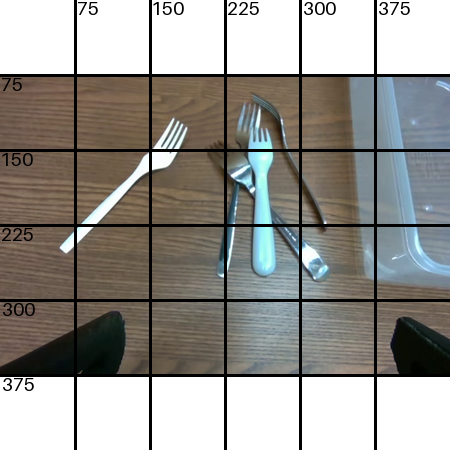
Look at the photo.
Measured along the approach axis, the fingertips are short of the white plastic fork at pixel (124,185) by 0.197 metres.
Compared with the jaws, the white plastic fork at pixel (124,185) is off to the left.
